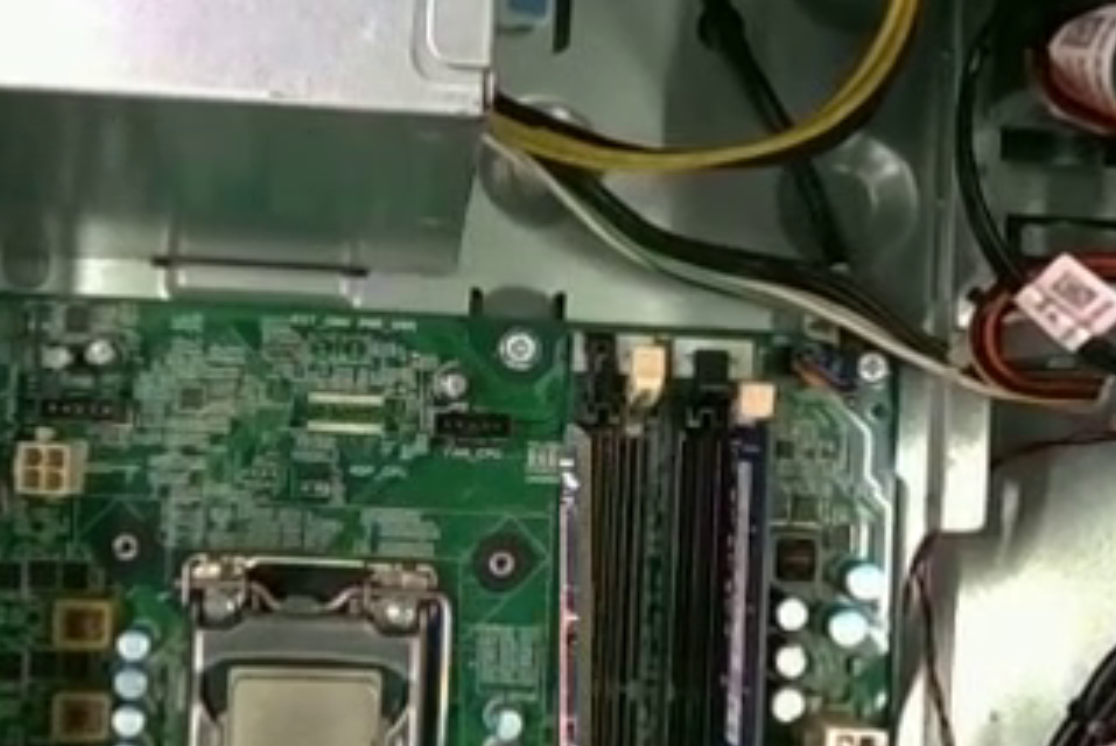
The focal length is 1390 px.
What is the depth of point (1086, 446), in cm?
30.4
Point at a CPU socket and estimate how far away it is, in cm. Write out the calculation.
Position in the image: (313, 649)
Opposite edges: (190, 737), (421, 737)
Size in the image = 421 - 190 = 231 px
Real size ~ 4.5 cm
Distance from the camera = focal length * real size / size in the image = 1390 * 4.5 / 231 = 27.1 cm
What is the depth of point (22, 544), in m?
0.276
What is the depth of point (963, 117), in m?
0.231
